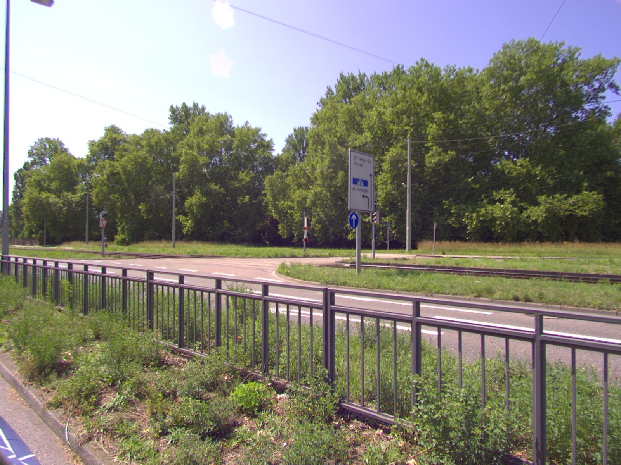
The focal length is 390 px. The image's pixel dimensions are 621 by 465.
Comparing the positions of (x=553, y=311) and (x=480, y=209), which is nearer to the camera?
(x=553, y=311)

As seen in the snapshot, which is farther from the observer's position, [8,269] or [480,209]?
[480,209]

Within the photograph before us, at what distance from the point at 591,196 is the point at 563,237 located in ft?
15.6

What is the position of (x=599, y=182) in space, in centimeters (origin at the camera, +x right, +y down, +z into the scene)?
(2872, -487, 3920)

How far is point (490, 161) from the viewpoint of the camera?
4382 cm

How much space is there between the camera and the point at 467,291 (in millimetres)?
10591

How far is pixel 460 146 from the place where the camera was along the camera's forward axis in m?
43.7

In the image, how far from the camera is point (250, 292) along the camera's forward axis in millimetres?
11181

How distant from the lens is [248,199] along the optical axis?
63994 mm

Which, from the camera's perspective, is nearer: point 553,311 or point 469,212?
point 553,311

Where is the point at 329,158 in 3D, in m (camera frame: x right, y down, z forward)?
(2.39, -9.05, 48.61)

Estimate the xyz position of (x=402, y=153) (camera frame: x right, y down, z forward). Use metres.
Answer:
(10.38, -8.72, 43.96)

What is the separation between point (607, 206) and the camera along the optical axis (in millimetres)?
40527

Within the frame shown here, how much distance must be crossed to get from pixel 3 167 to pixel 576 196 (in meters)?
42.5

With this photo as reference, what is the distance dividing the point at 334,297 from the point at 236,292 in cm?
292

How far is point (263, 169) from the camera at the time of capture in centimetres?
7222

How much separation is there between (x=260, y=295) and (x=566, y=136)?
44642 mm

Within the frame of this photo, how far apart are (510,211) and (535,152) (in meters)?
8.03

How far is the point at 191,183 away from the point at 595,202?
55.3m

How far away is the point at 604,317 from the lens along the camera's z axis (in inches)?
320

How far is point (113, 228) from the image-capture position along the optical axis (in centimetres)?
7875

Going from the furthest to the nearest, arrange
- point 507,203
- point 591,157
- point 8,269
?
1. point 591,157
2. point 507,203
3. point 8,269

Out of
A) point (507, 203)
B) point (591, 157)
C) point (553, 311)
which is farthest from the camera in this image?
point (591, 157)
